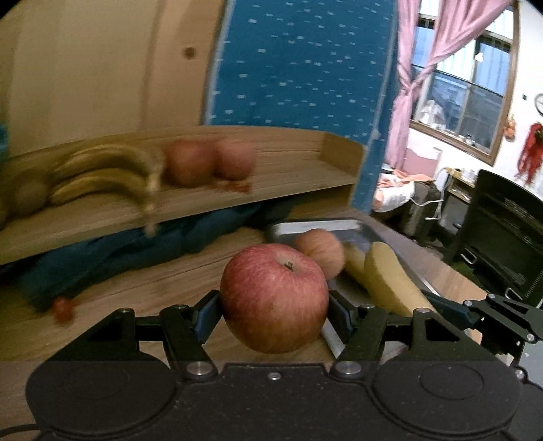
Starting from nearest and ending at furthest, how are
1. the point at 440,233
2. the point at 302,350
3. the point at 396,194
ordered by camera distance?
the point at 302,350 < the point at 396,194 < the point at 440,233

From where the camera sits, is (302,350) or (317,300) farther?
(302,350)

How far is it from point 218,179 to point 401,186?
76.10 inches

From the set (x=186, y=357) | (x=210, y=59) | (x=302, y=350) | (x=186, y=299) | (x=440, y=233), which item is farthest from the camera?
(x=440, y=233)

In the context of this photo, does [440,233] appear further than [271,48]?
Yes

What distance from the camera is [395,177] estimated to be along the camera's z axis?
6.741ft

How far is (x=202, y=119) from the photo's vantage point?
0.36 m

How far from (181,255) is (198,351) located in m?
0.25

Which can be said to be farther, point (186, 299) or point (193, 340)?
point (186, 299)

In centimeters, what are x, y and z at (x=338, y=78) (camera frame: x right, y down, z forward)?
(14.0, -33.3, 45.8)

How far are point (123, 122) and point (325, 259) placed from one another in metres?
0.32

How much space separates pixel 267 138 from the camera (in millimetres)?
443

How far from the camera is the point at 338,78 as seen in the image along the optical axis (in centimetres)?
45.8

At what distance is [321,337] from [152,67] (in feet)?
1.28

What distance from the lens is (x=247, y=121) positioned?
0.42 m

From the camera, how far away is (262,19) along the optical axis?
11.75 inches

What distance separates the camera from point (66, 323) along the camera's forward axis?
177 millimetres

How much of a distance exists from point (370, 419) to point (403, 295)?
0.438 ft

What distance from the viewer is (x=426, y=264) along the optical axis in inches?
15.30

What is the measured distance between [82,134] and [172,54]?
0.16 meters

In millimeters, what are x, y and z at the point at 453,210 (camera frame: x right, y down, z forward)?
(1578, -203, 1813)

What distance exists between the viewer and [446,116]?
6.197ft

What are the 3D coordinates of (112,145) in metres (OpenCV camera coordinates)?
(-0.190, -0.105, 0.243)
